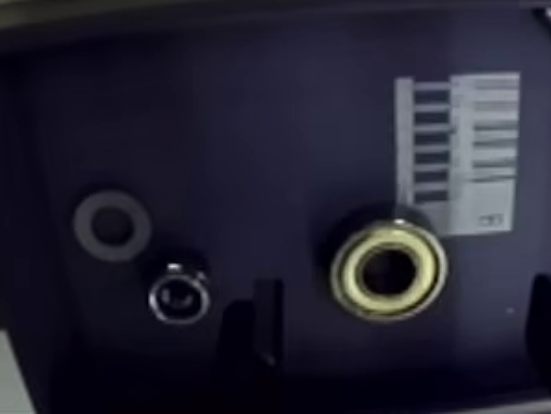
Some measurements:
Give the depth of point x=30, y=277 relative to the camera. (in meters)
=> 0.20
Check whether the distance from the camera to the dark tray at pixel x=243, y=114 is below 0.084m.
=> no
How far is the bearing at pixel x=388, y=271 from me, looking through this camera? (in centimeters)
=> 21
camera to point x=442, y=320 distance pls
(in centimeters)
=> 22
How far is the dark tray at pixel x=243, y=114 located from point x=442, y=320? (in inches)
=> 4
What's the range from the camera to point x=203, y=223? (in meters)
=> 0.21
